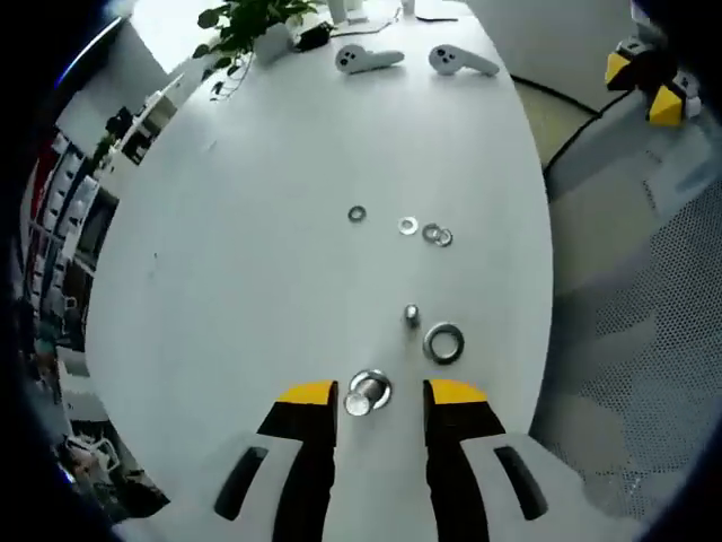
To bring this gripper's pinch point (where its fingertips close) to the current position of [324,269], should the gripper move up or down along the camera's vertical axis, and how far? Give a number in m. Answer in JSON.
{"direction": "up", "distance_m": 0.056}

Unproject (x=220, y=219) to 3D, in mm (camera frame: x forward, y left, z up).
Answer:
(283, 223, 79)

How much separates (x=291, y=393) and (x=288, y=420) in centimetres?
1.9

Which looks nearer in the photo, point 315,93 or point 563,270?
point 563,270

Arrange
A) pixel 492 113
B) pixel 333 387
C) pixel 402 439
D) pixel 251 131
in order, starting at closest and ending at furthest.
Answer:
pixel 333 387
pixel 402 439
pixel 492 113
pixel 251 131

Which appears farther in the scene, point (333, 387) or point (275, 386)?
point (275, 386)

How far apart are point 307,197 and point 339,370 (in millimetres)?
197

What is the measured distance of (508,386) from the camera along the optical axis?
179 millimetres

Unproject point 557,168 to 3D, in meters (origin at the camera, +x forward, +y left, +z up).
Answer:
(0.215, -0.230, 0.134)

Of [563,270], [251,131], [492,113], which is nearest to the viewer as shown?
[563,270]

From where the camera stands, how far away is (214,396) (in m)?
0.211

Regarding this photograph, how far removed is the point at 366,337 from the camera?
212 millimetres

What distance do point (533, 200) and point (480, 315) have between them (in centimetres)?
15.3

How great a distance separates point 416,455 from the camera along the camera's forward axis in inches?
6.79

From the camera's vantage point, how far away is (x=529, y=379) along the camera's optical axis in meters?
0.177

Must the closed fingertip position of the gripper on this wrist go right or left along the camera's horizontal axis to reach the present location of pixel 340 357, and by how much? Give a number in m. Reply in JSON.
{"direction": "left", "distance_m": 0.031}

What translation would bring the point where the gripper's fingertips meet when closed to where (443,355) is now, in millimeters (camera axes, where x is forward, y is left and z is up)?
(74, -62, -21)

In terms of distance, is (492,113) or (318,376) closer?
(318,376)

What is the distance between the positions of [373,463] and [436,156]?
34.0 centimetres

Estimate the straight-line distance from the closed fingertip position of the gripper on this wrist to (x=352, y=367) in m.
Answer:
0.090

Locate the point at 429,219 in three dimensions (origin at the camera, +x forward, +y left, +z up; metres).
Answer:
(0.236, -0.054, 0.056)

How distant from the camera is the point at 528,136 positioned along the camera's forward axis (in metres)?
0.251

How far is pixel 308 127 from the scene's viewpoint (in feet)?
1.014

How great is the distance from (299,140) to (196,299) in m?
0.269

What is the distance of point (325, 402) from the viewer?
83 millimetres

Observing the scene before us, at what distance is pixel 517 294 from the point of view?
0.202 meters

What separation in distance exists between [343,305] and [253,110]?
46.6cm
